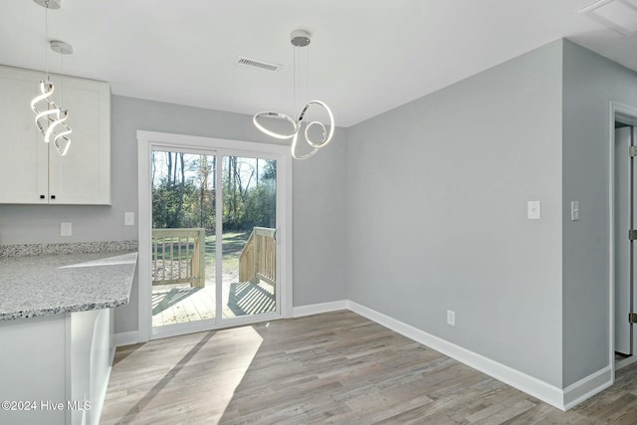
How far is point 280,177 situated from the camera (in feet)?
13.7

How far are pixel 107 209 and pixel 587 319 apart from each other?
164 inches

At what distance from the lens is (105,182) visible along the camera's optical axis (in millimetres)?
2980

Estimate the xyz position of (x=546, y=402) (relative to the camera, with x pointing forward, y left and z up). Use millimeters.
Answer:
(2291, -1574, -1310)

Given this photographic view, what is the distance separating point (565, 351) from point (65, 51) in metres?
4.09

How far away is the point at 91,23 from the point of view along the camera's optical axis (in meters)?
2.07

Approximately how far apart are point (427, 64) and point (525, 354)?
233cm

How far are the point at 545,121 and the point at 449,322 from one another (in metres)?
1.85

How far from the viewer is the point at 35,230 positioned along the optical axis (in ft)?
9.70

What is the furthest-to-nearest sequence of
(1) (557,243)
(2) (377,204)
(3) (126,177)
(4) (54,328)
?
(2) (377,204) > (3) (126,177) > (1) (557,243) > (4) (54,328)

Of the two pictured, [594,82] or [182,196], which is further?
[182,196]

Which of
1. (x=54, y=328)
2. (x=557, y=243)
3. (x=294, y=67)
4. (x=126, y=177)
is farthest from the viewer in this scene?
(x=126, y=177)

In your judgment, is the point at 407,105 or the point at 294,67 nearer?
the point at 294,67

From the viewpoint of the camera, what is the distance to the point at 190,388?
2479 millimetres

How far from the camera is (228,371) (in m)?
2.74

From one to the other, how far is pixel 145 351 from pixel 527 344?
326cm

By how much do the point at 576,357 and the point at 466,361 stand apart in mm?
816

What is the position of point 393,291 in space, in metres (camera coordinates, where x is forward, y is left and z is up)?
(3.76, -0.85, -0.89)

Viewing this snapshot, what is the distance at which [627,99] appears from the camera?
268 cm

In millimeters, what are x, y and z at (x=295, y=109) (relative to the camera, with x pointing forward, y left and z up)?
(3711, 261, 1144)

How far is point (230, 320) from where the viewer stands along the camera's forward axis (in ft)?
12.6

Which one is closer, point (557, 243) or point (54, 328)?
point (54, 328)

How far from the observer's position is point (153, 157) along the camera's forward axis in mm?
3518
